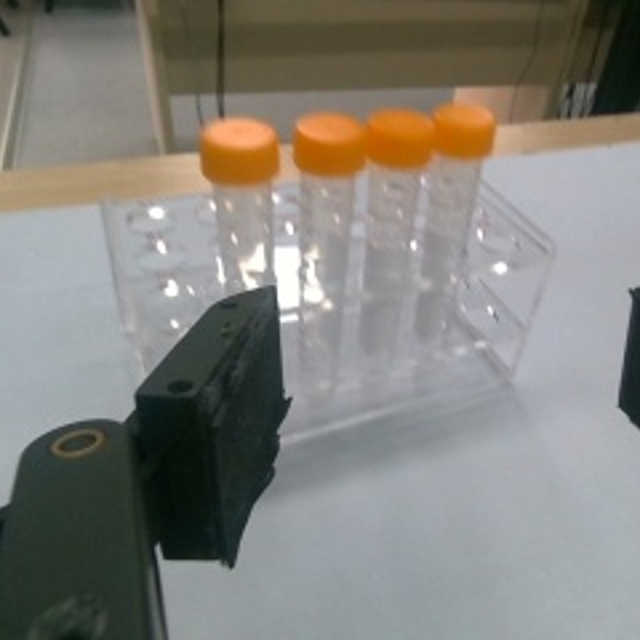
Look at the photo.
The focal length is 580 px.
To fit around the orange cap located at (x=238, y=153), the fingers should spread two centimetres.
